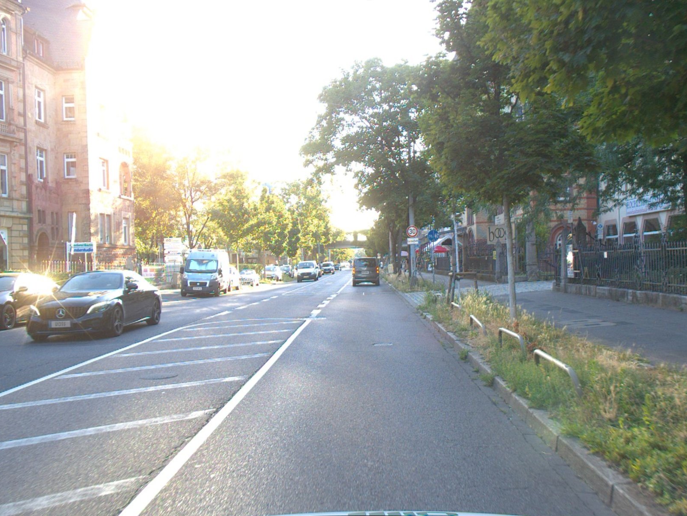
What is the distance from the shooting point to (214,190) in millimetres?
62565

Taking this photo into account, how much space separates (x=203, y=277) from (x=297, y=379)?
30.3 meters

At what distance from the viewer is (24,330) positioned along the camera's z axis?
62.6 feet

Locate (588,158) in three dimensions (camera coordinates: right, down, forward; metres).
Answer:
(4.01, -1.55, 11.21)

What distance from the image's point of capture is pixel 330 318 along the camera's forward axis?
62.5 ft

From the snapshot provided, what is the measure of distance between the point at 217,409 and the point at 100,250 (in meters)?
41.4

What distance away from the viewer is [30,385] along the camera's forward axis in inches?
368

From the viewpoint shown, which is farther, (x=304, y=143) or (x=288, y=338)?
(x=304, y=143)

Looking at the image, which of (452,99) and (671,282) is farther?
(671,282)

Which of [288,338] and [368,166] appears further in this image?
[368,166]

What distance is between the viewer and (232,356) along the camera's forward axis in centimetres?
1155

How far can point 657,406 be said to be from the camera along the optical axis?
5.40 metres

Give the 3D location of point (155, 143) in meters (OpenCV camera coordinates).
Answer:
(-18.23, -10.56, 67.99)

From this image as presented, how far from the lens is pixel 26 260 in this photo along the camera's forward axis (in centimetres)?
3995

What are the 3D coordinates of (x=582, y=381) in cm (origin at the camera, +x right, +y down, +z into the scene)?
(240, 117, 687)

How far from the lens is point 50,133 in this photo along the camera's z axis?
44.0 m

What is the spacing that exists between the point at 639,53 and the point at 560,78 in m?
0.98

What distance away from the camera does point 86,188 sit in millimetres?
44864

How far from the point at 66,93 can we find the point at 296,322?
33739 mm

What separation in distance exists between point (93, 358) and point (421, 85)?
7.03 meters

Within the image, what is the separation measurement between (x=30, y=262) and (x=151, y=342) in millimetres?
30239

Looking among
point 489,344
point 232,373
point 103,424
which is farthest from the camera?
point 489,344

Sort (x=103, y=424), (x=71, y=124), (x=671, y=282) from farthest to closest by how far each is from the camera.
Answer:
(x=71, y=124), (x=671, y=282), (x=103, y=424)
